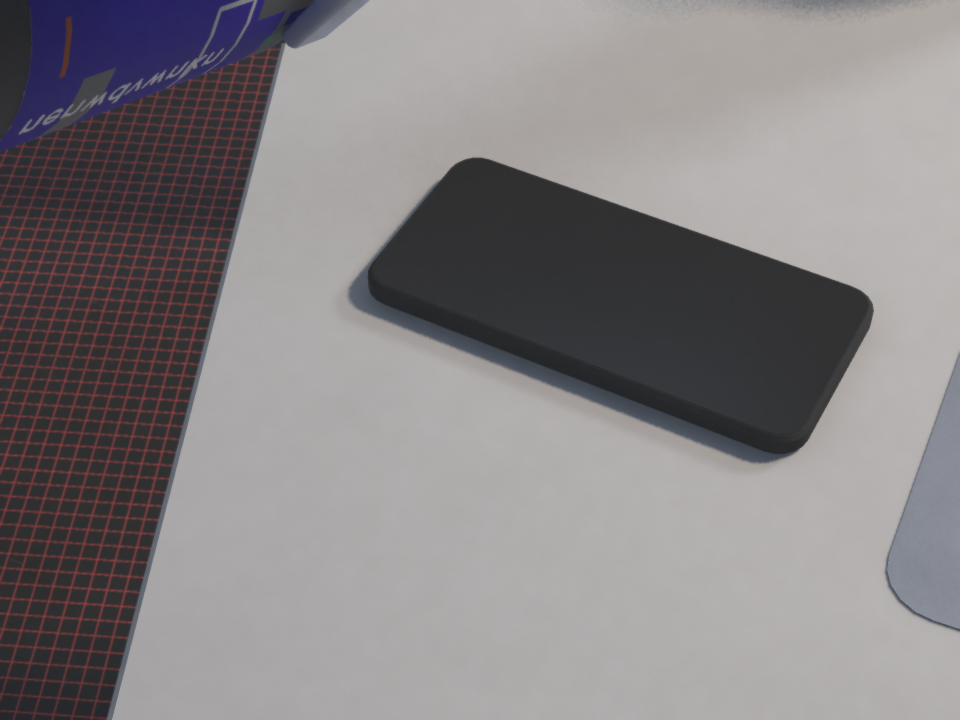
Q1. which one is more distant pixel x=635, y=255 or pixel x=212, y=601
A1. Pixel x=635, y=255

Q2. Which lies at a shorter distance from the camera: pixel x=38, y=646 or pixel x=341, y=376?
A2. Pixel x=341, y=376

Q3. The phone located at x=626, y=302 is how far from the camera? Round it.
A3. About 60 cm

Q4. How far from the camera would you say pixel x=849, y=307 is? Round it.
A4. About 59 cm

